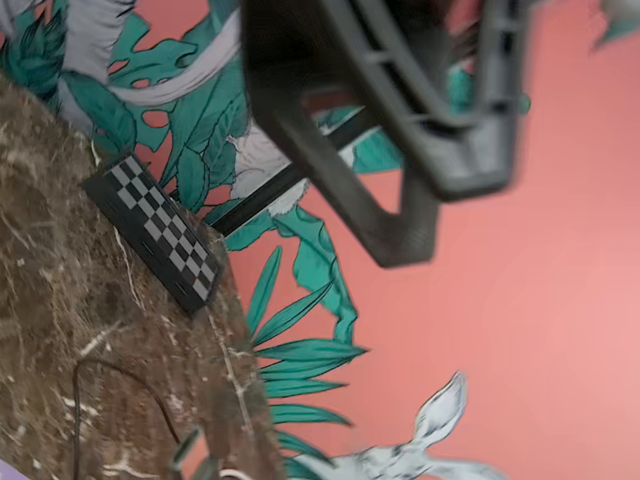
From the lens, point (182, 205) is about 78.1 cm away.
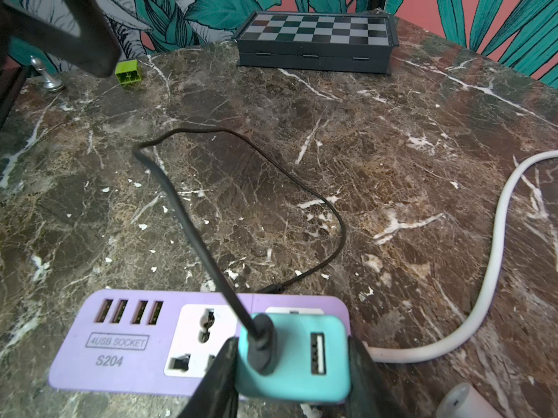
From the lens, point (155, 373) is about 12.0 cm away.
